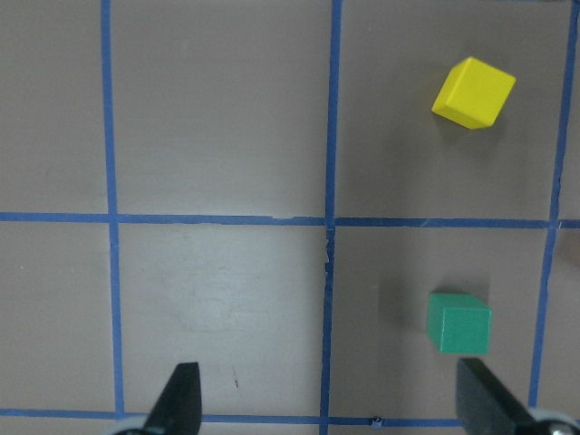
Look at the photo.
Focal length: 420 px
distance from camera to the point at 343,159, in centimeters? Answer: 45.1 cm.
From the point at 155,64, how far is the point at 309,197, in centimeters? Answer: 21.3 cm.
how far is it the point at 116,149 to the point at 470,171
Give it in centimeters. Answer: 38.2 cm.
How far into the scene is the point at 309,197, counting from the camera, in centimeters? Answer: 45.7 cm.
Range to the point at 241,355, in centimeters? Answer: 48.5 cm.
